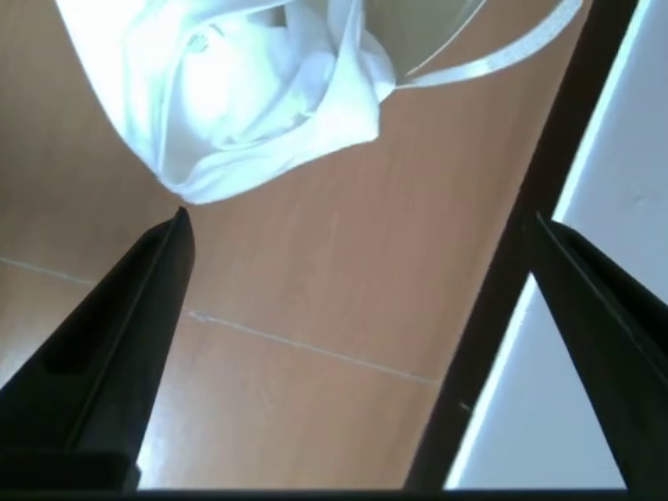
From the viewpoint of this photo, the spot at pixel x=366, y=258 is 70 centimetres away.
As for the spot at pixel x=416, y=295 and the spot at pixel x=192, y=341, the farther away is the spot at pixel x=416, y=295.
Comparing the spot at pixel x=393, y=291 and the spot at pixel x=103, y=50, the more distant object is the spot at pixel x=393, y=291.
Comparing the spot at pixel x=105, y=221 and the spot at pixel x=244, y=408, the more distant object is the spot at pixel x=244, y=408.
